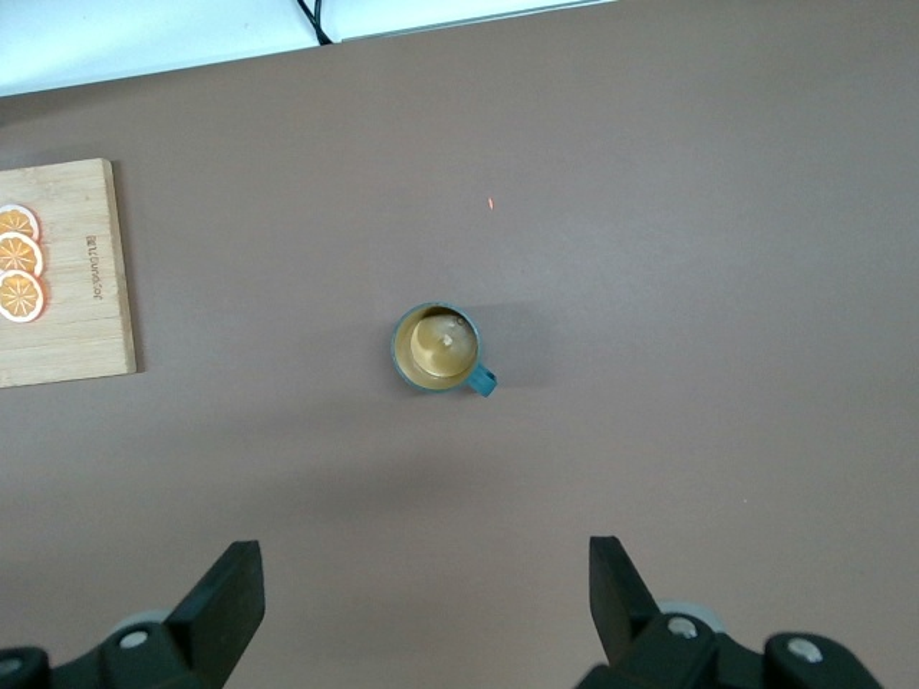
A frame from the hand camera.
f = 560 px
Input: How far apart are the jaw tips and the cup? Use a full sentence.
Output: Right now, the cup is 43.6 cm from the gripper tips.
